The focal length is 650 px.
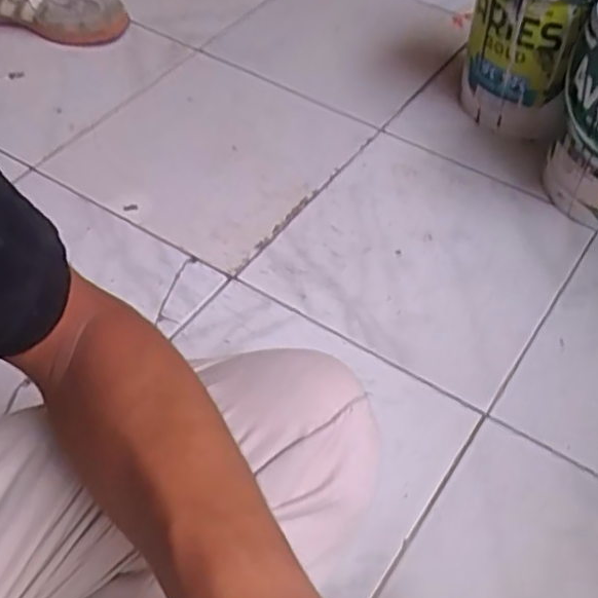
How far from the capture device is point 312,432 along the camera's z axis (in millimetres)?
355

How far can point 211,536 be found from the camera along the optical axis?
23.1cm

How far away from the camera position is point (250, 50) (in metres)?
0.907

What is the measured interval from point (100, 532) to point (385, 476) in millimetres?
259

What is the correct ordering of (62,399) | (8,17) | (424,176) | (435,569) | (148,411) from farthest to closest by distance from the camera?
1. (8,17)
2. (424,176)
3. (435,569)
4. (62,399)
5. (148,411)

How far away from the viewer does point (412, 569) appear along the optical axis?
495mm

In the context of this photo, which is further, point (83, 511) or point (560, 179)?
point (560, 179)

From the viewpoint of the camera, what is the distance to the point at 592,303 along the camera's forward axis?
0.658 meters

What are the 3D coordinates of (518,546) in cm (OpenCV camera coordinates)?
(18.0, 20.2, 49.8)

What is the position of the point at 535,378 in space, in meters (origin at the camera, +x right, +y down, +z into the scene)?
(0.230, 0.077, 0.606)

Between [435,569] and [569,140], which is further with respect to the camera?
[569,140]

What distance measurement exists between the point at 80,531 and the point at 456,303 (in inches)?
16.90

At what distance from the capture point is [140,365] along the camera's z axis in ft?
1.029

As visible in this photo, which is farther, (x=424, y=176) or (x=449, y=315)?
(x=424, y=176)

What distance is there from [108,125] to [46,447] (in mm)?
570

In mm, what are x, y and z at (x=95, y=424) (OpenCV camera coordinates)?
(-95, 60, 310)

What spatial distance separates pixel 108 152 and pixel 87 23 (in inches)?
9.22

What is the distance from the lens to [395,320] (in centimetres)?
65.1

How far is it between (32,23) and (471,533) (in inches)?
35.08

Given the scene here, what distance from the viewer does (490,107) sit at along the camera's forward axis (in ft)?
2.696

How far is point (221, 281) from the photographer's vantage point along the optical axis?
27.65 inches

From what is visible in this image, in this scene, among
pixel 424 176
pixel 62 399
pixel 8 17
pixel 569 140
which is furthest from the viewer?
pixel 8 17

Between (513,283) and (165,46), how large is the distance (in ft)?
1.991
